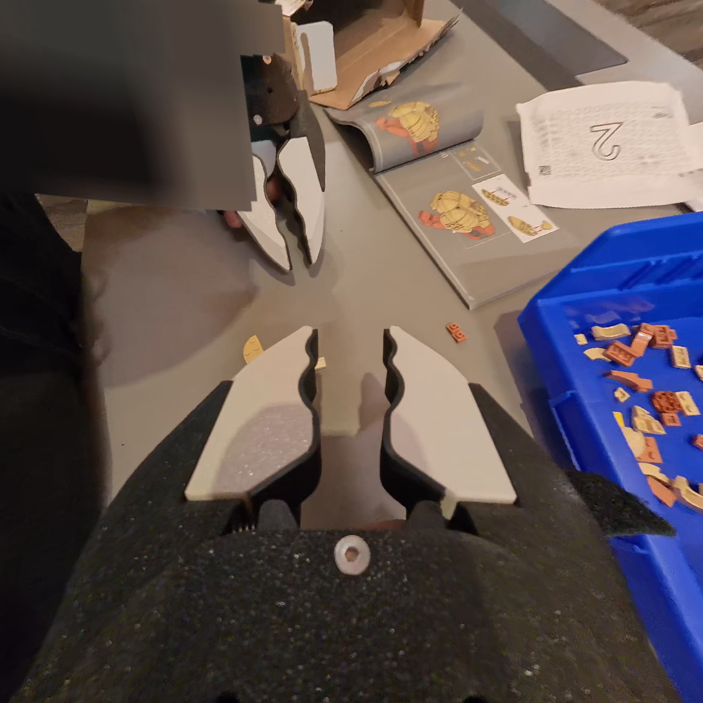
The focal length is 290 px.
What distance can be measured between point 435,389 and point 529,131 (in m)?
0.373

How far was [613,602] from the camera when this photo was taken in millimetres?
48

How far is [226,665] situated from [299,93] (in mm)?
299

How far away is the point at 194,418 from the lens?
0.080 metres

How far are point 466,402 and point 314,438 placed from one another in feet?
0.149

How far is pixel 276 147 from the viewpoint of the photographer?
0.791ft

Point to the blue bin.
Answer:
(570, 323)

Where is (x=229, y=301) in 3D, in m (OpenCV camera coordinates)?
(-0.109, -0.044, 0.264)

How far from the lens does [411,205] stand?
29.7cm

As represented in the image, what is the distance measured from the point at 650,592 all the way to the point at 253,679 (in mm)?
195

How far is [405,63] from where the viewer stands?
1.256 ft

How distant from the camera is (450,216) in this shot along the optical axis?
0.948ft

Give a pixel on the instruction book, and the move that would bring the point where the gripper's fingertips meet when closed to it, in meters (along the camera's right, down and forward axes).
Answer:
[437,159], offset (0.094, -0.199, 0.177)

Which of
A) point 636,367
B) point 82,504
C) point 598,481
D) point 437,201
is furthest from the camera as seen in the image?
point 437,201

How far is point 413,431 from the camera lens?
0.078m

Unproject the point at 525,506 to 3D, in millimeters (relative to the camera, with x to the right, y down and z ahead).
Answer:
(36, 32, 61)

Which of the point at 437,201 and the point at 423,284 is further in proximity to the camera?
the point at 437,201

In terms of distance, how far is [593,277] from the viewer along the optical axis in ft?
0.570

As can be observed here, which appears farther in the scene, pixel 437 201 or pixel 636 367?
pixel 437 201
